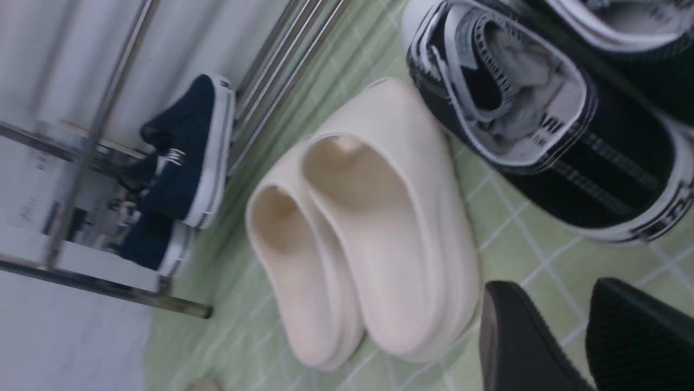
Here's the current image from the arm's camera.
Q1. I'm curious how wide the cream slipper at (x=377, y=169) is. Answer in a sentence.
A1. Side to side, the width of the cream slipper at (x=377, y=169) is about 3.9 inches.

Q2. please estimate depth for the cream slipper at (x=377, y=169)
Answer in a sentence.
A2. The camera sees the cream slipper at (x=377, y=169) at a depth of 16.2 inches.

